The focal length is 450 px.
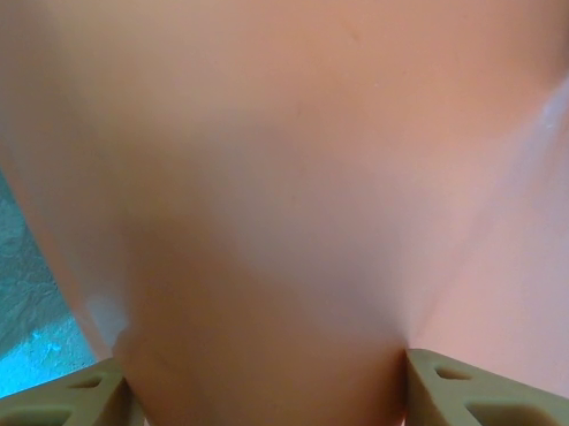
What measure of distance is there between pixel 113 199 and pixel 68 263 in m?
0.022

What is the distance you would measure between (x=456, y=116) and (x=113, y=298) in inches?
3.83

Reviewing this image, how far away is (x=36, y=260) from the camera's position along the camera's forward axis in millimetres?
99

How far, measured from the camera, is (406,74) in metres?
0.111

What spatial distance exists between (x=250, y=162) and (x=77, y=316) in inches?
2.27

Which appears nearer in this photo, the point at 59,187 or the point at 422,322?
the point at 59,187

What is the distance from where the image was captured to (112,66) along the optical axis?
0.253 ft

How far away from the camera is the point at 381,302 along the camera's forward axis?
0.100 m

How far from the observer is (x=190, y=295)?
0.081 meters

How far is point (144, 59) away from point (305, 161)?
37 mm

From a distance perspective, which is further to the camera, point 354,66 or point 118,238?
point 354,66

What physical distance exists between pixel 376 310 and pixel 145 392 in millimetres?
50

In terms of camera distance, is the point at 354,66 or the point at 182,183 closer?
the point at 182,183

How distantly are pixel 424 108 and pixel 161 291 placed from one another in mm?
79

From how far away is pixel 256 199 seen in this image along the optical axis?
0.282 ft

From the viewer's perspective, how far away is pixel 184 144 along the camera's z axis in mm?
81

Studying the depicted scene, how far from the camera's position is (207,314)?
0.267ft

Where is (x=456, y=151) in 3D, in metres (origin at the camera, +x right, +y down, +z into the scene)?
(0.046, -0.017, 0.123)

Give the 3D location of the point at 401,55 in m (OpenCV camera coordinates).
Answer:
(0.028, -0.038, 0.110)

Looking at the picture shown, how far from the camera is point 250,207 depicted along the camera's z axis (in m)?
0.085

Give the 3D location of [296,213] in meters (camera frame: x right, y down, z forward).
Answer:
(0.002, 0.000, 0.090)
